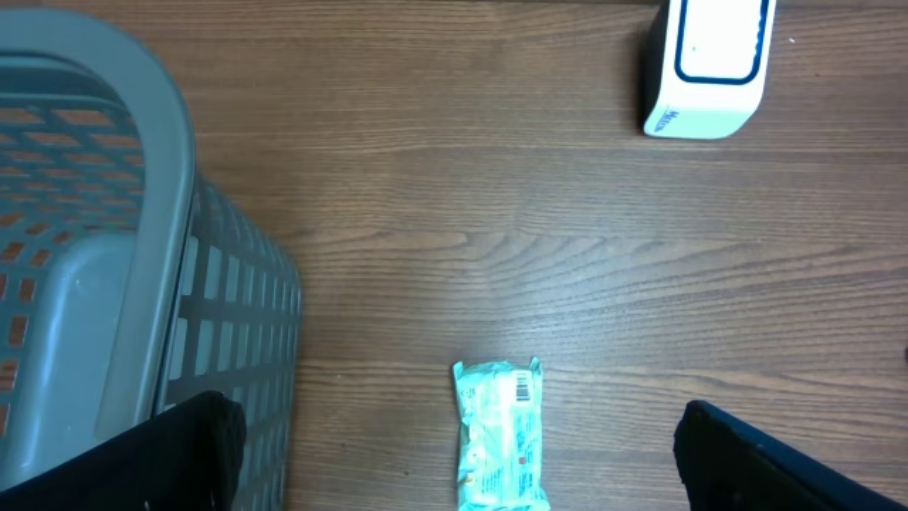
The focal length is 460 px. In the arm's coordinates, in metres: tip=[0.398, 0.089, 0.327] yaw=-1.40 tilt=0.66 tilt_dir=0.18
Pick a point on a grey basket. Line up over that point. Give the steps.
Grey basket: pixel (85, 213)
Spot straight below the gripper: (457, 367)
Offset right in the picture ≈ -0.299 m
Offset up in the picture ≈ 0.119 m
Picture right, in the arm's axes = (cos(yaw), sin(yaw)) = (cos(-1.40), sin(-1.40)) = (0.170, -0.985)
Picture up, in the arm's axes = (-sin(yaw), cos(yaw)) = (0.985, 0.170)
Move = offset right * picture right + offset up * picture up = -0.299 * (0.170, -0.985) + 0.119 * (0.985, 0.170) = (0.066, 0.315) m
New position = tip + move = (0.398, 0.089) + (0.066, 0.315) = (0.464, 0.404) m
Length of the move = sqrt(0.066^2 + 0.315^2) = 0.322 m
Lined up to begin with (within 0.02 m)? 0.322 >= 0.02, so no
